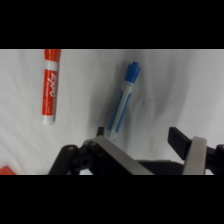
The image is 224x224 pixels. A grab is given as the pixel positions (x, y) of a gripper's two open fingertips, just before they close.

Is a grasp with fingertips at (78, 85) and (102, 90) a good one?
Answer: No

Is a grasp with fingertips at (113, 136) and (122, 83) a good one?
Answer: No

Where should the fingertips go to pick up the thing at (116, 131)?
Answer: [[109, 96], [133, 104]]

